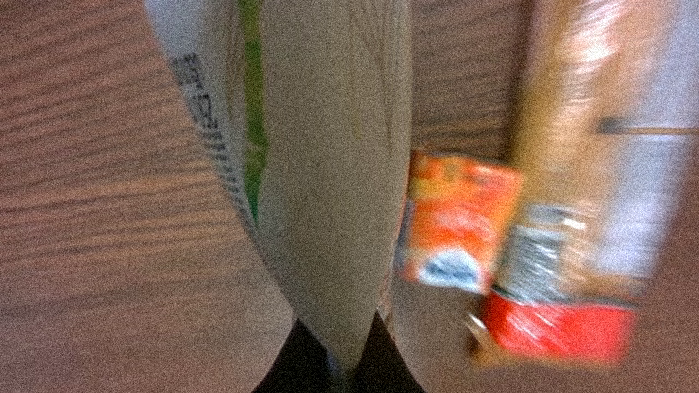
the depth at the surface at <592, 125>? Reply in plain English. It's roughly 193 millimeters from the lens.
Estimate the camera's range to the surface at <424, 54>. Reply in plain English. Approximately 187 millimeters.
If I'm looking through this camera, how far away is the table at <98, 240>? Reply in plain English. About 220 millimeters from the camera.
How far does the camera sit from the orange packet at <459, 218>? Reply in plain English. 193 millimeters, roughly.
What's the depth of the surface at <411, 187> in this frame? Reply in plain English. Estimated at 191 millimeters.
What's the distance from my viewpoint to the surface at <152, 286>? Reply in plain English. 232 millimeters.
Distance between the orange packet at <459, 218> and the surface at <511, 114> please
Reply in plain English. I get 67 millimeters.
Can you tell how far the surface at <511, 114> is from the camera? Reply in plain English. Roughly 200 millimeters.
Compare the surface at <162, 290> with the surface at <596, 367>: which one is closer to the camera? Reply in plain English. It's the surface at <162, 290>.
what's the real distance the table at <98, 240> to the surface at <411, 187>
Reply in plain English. Straight line: 195 millimeters.
